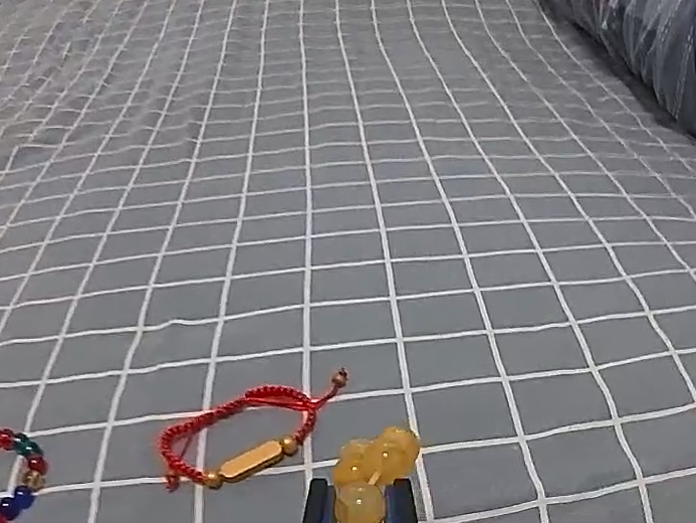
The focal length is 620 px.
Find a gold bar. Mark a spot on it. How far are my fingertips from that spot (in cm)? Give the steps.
Where the fingertips would meet: pixel (372, 518), depth ≈ 12.9 cm
Gold bar: pixel (268, 454), depth ≈ 26.8 cm
Ahead = object depth - fingertip depth = 26.8 - 12.9 = 13.9 cm
Right of the fingertips ≈ -4.5 cm
Down from the fingertips ≈ 1.0 cm
Straight-line distance = √(ahead² + right² + down²) = √(13.9² + (-4.5)² + 1.0²) = 14.6 cm
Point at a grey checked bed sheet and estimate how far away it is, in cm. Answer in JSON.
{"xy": [73, 212], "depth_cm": 43.8}
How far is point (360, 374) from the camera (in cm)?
31.0
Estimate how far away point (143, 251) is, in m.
0.396
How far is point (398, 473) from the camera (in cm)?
12.2
